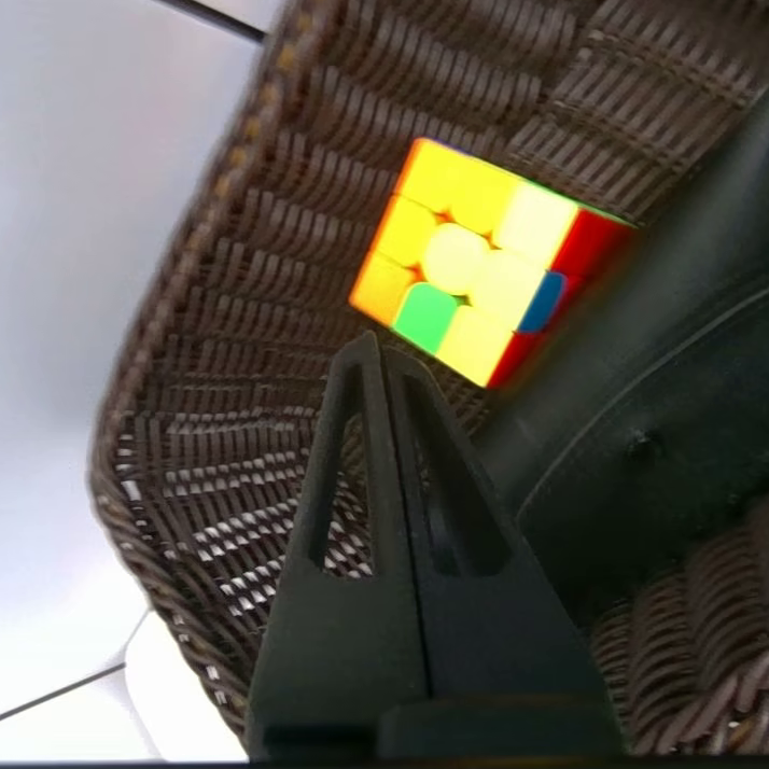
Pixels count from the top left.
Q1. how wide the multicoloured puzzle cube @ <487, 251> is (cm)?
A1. 5.8 cm

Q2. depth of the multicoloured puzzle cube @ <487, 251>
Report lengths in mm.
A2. 188 mm

